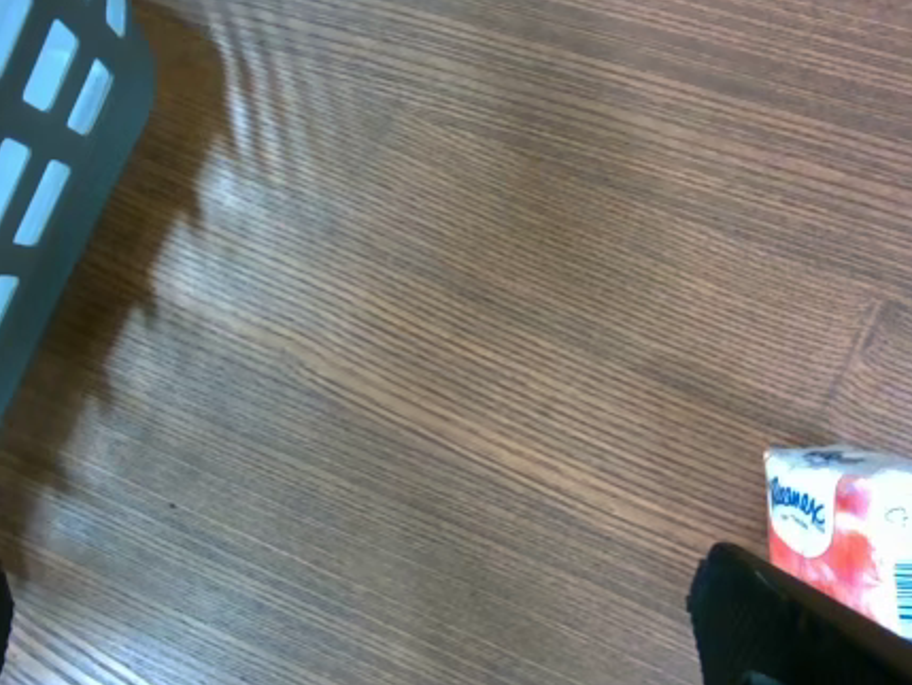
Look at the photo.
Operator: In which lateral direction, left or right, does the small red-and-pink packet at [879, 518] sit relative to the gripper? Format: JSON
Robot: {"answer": "right"}
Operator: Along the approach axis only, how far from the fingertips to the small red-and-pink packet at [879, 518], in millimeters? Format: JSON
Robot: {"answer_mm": 57}
